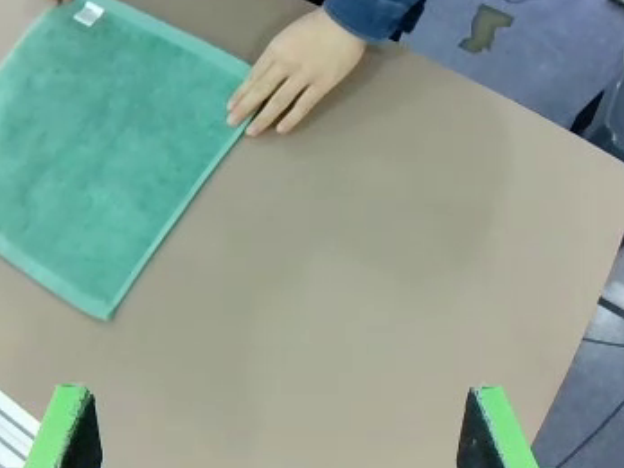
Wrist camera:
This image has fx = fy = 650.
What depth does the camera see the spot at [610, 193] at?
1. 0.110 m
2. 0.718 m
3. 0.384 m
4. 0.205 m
2
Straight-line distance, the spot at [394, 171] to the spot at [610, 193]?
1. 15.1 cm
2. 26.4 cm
2
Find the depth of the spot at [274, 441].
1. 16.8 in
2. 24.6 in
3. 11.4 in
2
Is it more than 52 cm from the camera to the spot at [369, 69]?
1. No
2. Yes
2
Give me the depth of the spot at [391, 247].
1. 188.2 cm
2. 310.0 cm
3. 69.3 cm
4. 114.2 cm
3
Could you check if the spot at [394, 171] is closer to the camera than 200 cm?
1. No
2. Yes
2
